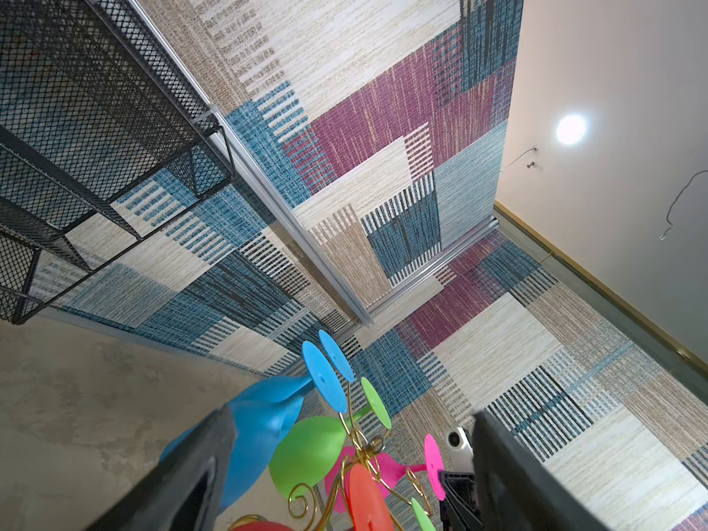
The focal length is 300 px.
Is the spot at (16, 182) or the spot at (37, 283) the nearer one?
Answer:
the spot at (16, 182)
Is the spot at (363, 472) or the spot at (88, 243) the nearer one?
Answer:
the spot at (363, 472)
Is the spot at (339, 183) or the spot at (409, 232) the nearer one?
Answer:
the spot at (339, 183)
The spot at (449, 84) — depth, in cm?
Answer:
57.3 centimetres
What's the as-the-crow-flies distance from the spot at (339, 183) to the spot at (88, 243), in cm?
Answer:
43.7 centimetres
